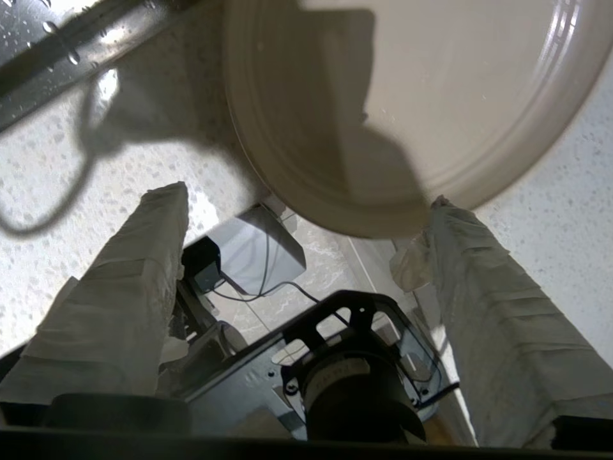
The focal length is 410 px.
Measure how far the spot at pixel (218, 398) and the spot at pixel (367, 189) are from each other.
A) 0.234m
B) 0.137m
A) 0.234m
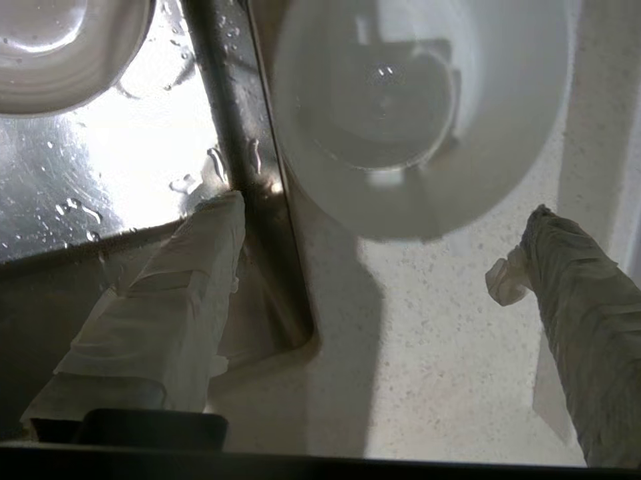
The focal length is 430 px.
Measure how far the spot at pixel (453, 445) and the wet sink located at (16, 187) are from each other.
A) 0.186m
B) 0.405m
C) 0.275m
B) 0.405m
